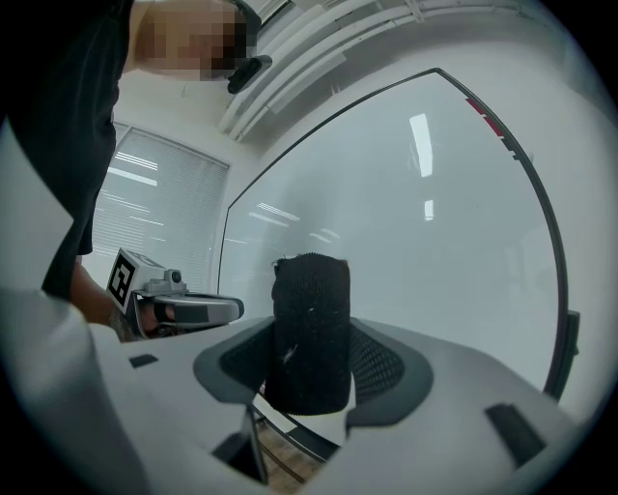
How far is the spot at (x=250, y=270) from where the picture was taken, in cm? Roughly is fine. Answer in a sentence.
Seen from the camera, the spot at (x=250, y=270) lies at a depth of 53 centimetres.
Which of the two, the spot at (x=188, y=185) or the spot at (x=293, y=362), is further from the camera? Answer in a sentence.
Comparing the spot at (x=293, y=362) and the spot at (x=188, y=185), the more distant object is the spot at (x=188, y=185).
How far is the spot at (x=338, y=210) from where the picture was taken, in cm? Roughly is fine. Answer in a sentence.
The distance between the lens and the spot at (x=338, y=210) is 31 centimetres.
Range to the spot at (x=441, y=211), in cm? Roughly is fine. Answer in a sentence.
The spot at (x=441, y=211) lies at roughly 18 centimetres from the camera.
